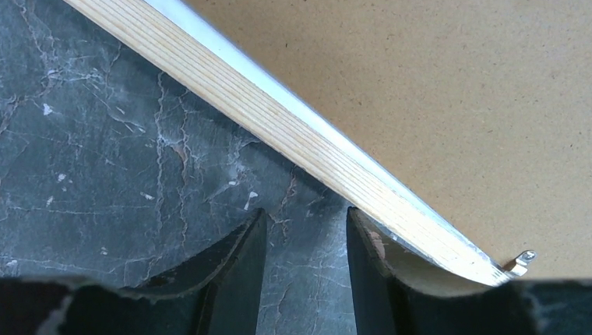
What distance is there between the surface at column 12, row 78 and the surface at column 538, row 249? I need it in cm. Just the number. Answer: 24.9
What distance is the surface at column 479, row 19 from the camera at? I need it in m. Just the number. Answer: 0.141
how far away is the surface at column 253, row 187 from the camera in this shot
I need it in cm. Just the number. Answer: 14.9
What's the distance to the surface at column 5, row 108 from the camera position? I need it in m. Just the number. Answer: 0.127
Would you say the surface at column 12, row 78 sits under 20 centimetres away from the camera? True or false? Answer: True.
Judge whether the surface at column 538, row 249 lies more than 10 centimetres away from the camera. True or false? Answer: True.
